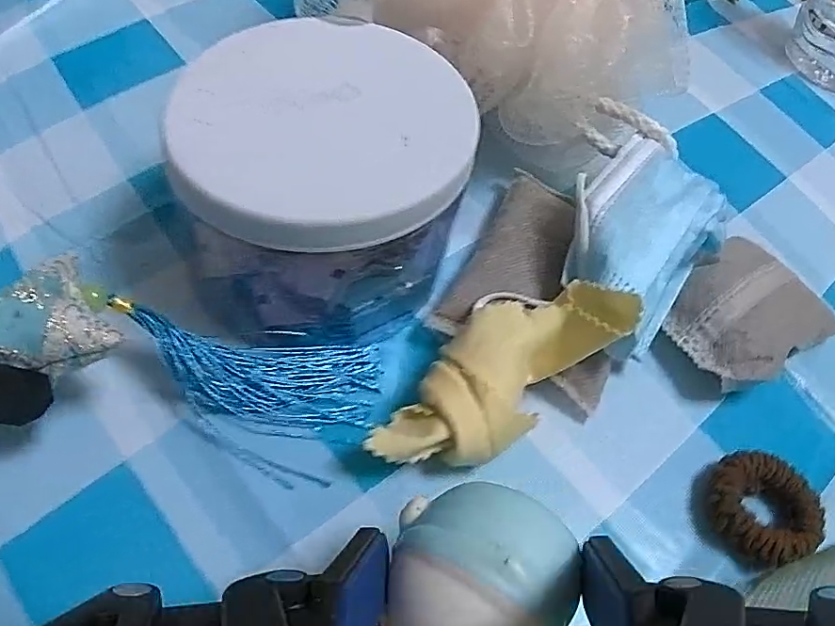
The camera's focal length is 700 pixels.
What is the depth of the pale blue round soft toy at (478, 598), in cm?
13.9
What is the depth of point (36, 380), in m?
0.165
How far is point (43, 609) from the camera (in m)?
0.174
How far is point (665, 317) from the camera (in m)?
0.256
